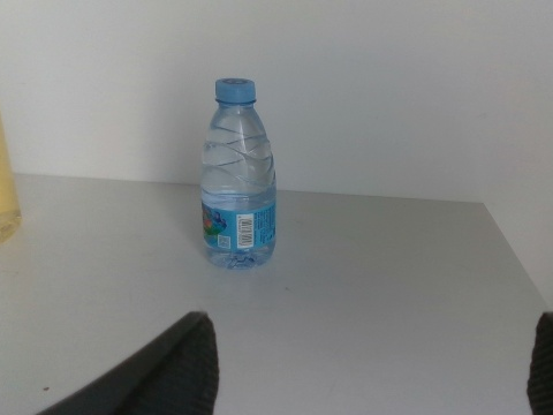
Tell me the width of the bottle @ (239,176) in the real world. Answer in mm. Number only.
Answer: 63
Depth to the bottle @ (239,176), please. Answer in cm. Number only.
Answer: 46.0
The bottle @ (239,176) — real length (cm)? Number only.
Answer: 17.1
